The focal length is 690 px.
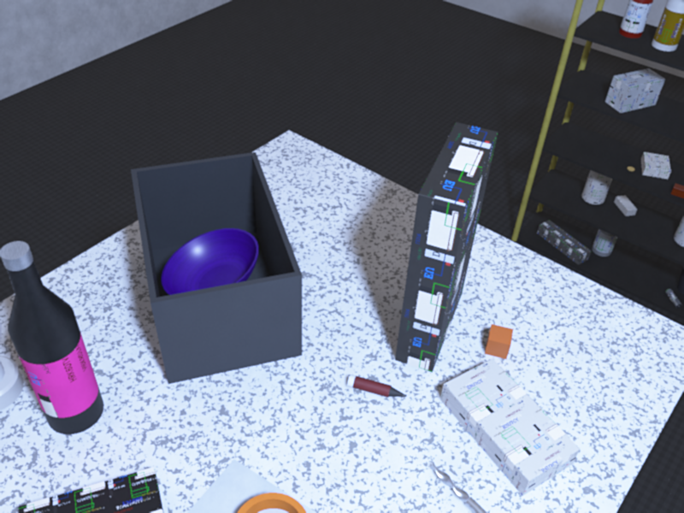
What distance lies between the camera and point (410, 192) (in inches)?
53.45

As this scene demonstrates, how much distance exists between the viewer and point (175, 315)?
915 mm

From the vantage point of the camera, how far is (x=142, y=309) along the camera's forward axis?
110.5cm

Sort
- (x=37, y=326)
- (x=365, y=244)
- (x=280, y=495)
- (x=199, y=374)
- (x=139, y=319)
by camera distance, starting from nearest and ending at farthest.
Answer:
(x=37, y=326) < (x=280, y=495) < (x=199, y=374) < (x=139, y=319) < (x=365, y=244)

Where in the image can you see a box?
(443, 243)

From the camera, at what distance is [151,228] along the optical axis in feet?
3.85

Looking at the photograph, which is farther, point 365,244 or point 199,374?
point 365,244

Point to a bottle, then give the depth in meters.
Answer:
[50, 347], 0.820 meters

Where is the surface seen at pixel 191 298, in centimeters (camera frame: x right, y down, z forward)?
(-19.6, 5.5, 90.2)

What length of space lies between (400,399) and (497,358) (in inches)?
6.78

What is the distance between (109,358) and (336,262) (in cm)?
40.3

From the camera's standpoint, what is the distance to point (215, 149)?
8.786ft

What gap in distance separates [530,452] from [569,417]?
0.12m

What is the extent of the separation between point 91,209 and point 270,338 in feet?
5.26

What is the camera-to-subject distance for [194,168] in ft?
3.67

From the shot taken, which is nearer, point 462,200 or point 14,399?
point 462,200

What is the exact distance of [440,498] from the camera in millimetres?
888

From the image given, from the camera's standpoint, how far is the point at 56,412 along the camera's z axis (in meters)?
0.90

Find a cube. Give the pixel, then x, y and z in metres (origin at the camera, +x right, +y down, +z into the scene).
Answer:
[498,341], at (0.235, 0.128, 1.040)

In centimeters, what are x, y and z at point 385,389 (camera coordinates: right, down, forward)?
(6.1, 18.9, 98.9)
